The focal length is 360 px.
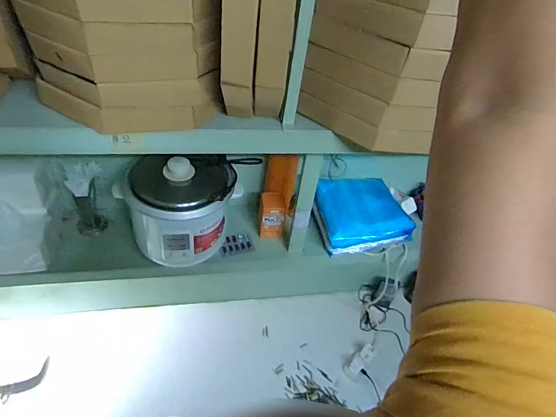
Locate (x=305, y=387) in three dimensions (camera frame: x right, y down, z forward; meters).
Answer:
(0.087, 0.571, 1.189)

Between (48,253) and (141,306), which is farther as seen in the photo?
(141,306)

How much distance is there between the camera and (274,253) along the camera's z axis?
97.0 centimetres

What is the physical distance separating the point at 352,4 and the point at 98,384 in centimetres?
129.9

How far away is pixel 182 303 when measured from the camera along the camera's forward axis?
4.242 ft

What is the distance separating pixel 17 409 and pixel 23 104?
0.978 meters

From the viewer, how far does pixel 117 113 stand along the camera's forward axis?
49.2 cm

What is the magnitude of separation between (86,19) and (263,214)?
24.15 inches

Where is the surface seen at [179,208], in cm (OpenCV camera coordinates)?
(-21.6, -0.1, 78.5)

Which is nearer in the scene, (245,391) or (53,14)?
(53,14)

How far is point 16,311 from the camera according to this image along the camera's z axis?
3.575ft

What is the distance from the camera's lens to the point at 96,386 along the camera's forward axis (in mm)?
1181

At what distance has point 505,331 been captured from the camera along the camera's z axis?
186 mm

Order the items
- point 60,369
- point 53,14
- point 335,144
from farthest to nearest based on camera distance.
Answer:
point 60,369 > point 335,144 > point 53,14

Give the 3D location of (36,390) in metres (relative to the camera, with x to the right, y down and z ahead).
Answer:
(-0.736, 0.555, 1.102)

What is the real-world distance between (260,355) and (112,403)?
504 millimetres

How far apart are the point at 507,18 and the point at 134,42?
402mm

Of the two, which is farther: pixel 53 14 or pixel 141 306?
pixel 141 306

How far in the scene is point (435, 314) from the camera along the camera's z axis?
209 mm

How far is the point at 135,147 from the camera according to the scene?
54.6cm

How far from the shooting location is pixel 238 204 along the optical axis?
0.991 metres

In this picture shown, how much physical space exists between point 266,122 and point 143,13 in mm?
237

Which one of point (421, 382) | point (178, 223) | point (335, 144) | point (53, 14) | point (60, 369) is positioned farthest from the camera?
point (60, 369)
